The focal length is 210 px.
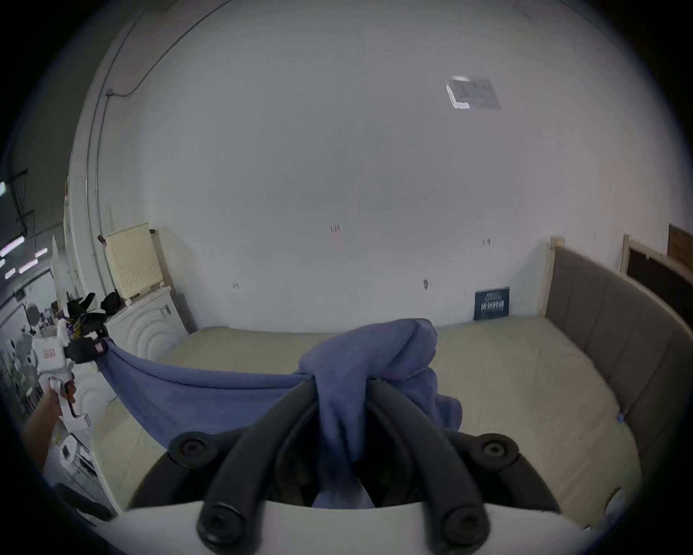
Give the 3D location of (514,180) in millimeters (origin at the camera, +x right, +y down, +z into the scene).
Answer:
(659, -381, 567)

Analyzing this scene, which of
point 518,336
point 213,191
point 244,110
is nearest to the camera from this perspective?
point 518,336

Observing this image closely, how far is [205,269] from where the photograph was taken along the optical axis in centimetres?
106.8

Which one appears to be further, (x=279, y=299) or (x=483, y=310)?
(x=279, y=299)

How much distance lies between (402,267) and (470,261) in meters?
0.286

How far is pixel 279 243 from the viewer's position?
887 millimetres

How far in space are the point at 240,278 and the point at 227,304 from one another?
0.243 meters

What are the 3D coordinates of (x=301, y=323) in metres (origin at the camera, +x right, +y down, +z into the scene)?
(-0.232, 0.232, 1.014)

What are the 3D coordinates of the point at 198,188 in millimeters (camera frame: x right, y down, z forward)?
(-831, -503, 882)

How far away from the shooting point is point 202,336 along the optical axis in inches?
41.62

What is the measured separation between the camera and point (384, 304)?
87.5 centimetres

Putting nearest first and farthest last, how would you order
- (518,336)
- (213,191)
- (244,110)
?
(518,336)
(244,110)
(213,191)

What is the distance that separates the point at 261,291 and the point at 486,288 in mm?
1071

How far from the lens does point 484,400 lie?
0.407m

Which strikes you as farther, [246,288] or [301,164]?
[246,288]

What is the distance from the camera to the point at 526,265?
662 millimetres

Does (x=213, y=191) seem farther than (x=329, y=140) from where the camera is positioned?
Yes

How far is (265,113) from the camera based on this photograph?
2.235 feet

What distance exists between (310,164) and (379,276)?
539 mm

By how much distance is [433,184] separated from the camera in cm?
66.6

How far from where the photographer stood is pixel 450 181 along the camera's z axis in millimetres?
646

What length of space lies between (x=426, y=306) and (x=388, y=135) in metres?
0.709

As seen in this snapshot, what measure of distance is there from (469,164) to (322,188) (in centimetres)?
58.1
